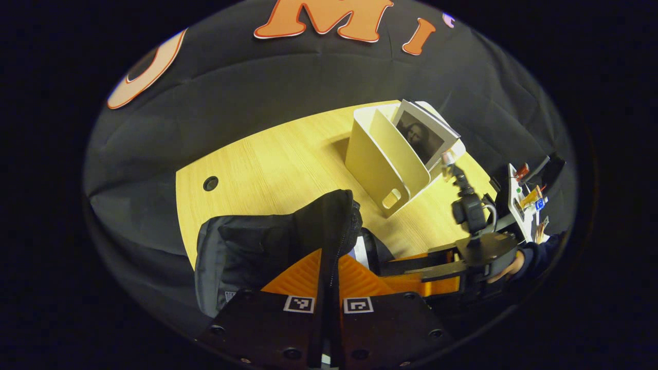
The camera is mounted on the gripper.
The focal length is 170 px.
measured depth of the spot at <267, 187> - 17.6 inches.
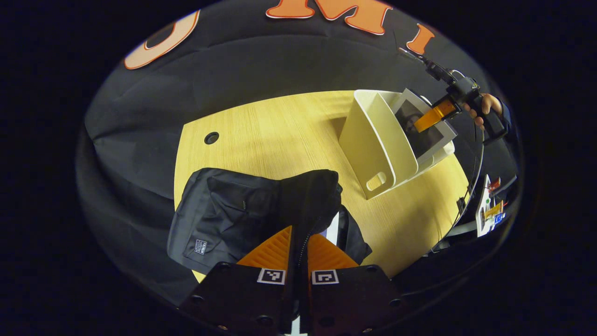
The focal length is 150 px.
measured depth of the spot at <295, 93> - 20.7 inches.
